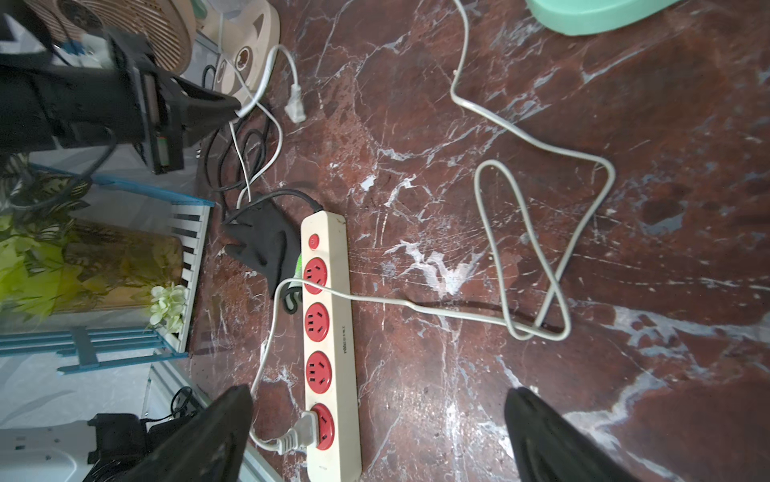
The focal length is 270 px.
Operator: To back off from the white plug seen at x=304, y=432, should the gripper slide right or left?
Robot: right
Operator: In the direction the gripper is pointing, would moving 31 cm leave the fingertips short of the cream power strip seen at x=327, y=333? (Y/N)
Robot: N
Operator: Which side should the gripper move toward to decrease its distance from the cream power strip seen at x=327, y=333?
Robot: left
Operator: If the gripper moves 4 cm straight forward, do its fingertips overshoot the position level with the white plug seen at x=304, y=432? (Y/N)
Robot: N
Operator: Determine whether the cream power strip seen at x=327, y=333 is down or up from the white plug seen at x=304, y=432 in the image.
Robot: up
